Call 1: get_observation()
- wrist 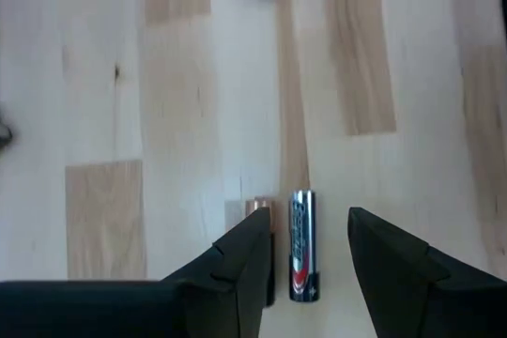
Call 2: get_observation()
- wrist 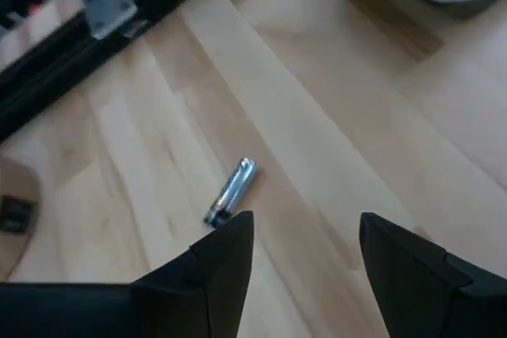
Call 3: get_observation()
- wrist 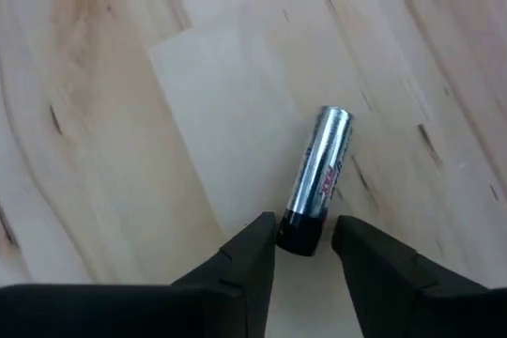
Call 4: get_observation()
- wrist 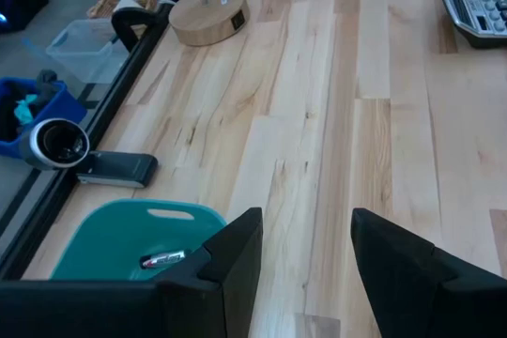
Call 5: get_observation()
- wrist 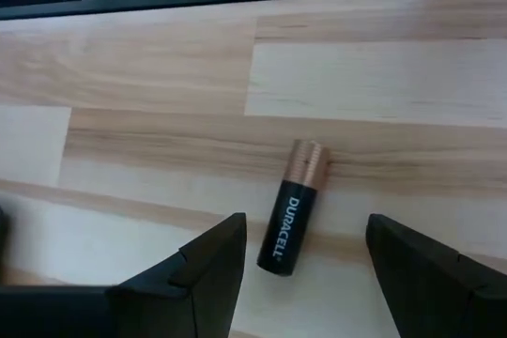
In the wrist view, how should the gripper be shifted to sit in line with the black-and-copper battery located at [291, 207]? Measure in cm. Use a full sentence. Aiming the tool tip at the black-and-copper battery located at [291, 207] without moving forward requires 0.6 cm left and 0.8 cm up.
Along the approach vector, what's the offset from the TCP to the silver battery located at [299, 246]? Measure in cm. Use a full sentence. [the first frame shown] Along the tool axis, the silver battery located at [299, 246] sits beyond the tool tip by 1.6 cm.
